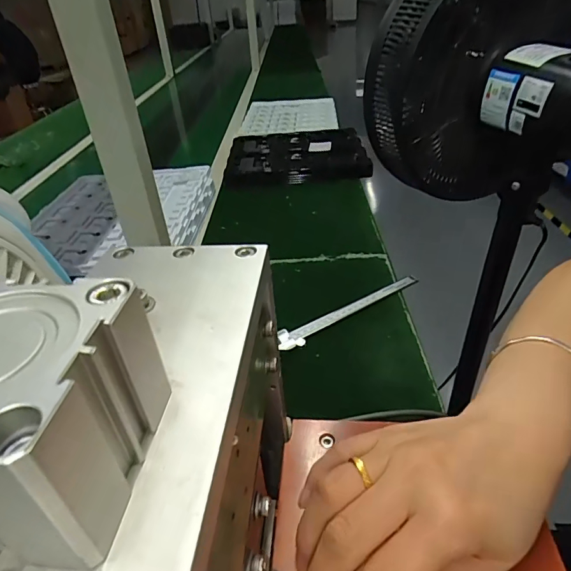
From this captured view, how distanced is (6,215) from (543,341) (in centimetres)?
42.4

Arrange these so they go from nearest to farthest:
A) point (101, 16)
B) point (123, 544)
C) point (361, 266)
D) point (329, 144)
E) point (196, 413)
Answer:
point (123, 544), point (196, 413), point (101, 16), point (361, 266), point (329, 144)

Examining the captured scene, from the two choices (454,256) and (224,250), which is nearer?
(224,250)

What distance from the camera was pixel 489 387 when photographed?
0.253 metres

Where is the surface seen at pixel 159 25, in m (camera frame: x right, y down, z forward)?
(-0.639, -1.322, 2.153)

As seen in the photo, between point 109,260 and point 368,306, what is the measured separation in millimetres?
391

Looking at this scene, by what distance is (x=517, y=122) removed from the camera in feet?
1.651

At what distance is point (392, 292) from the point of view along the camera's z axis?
1.831 ft

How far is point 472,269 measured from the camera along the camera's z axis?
79.4 cm

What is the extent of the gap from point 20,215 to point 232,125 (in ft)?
5.373

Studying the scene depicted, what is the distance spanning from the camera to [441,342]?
88.5 cm

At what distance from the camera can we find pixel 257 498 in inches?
7.95

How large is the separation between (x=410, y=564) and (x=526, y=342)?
6.51 inches

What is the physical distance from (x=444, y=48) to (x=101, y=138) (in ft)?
1.448

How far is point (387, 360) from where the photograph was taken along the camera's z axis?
465 mm

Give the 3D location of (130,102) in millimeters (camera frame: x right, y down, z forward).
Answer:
(-158, -186, 431)

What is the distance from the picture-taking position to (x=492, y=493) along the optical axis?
18.1 cm

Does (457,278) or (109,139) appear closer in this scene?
(109,139)

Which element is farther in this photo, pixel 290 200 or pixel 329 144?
pixel 329 144

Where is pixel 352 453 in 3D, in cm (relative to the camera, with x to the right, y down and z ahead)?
(3.3, 8.2, 20.8)

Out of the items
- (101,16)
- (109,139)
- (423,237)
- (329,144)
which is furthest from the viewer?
(329,144)

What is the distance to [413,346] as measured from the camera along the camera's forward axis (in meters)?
0.479

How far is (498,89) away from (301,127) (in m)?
0.762
